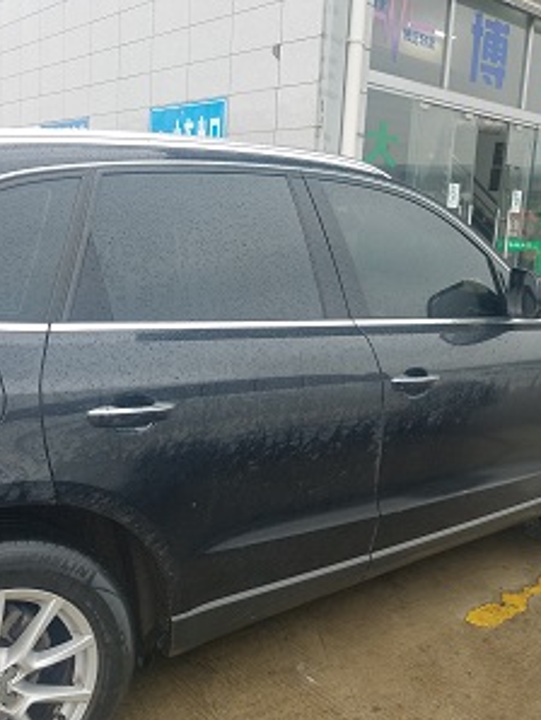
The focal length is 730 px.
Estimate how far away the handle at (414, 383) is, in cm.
226.5
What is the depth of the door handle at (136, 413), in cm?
166.7
